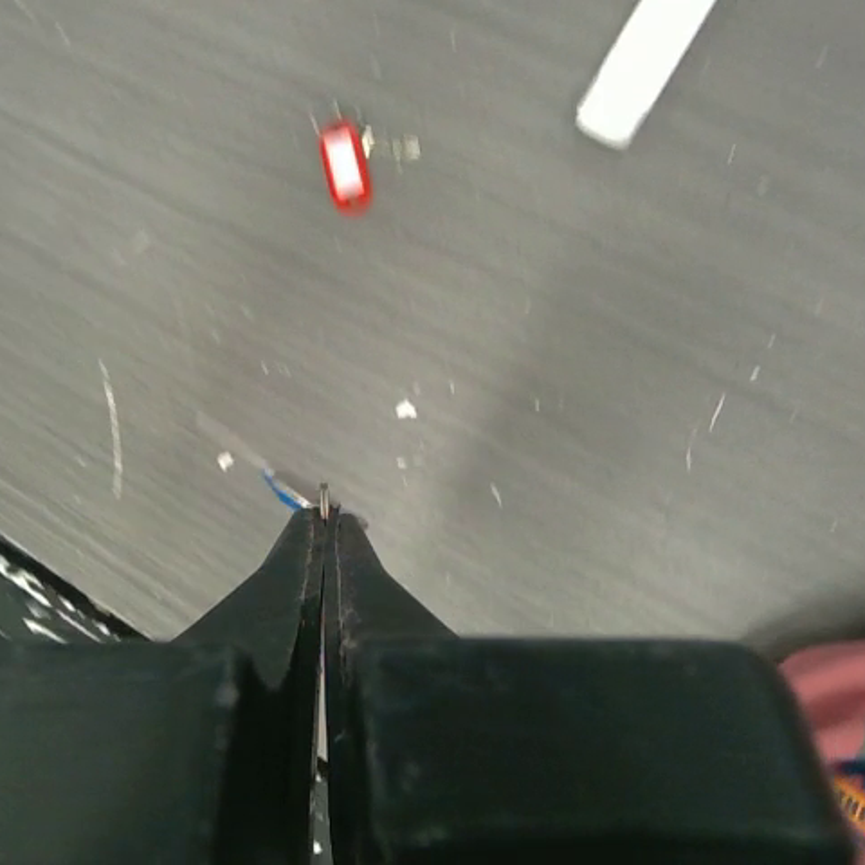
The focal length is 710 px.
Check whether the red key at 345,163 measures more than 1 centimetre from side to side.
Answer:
Yes
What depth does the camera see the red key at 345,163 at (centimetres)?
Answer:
38.0 centimetres from the camera.
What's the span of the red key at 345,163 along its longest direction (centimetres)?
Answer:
Around 5.2 centimetres, longest side.
